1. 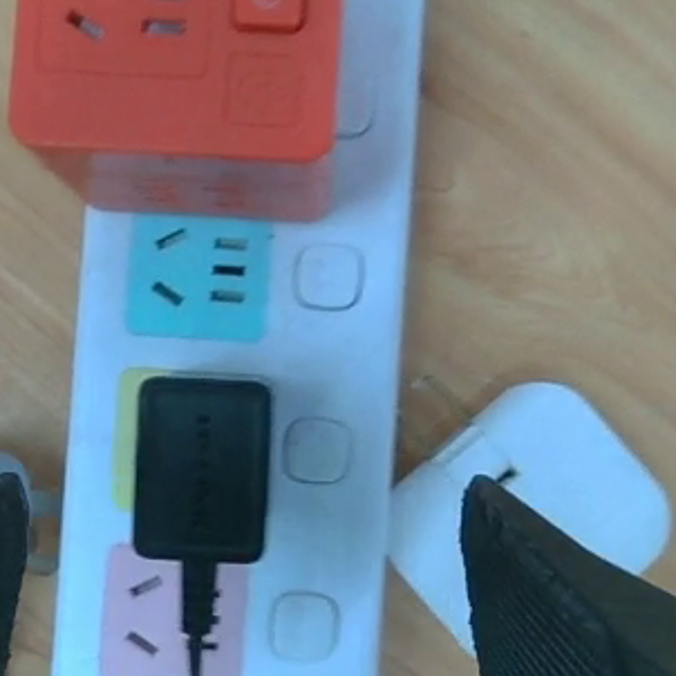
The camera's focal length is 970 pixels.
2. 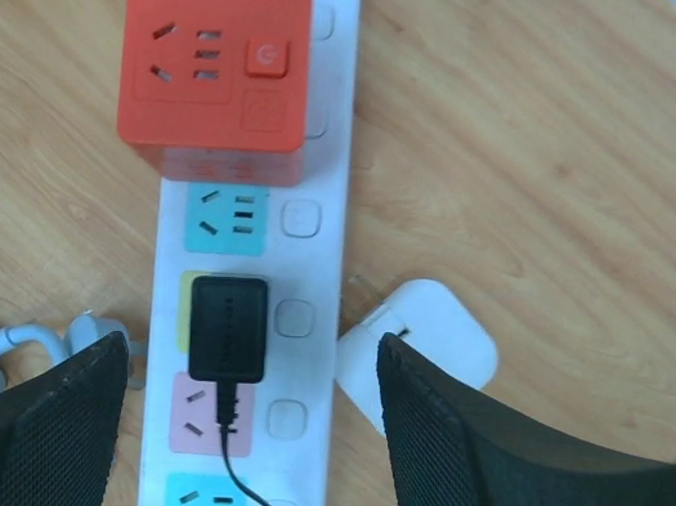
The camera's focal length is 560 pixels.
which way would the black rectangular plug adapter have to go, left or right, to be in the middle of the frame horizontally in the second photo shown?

Right.

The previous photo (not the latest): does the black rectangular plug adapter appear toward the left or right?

Left.

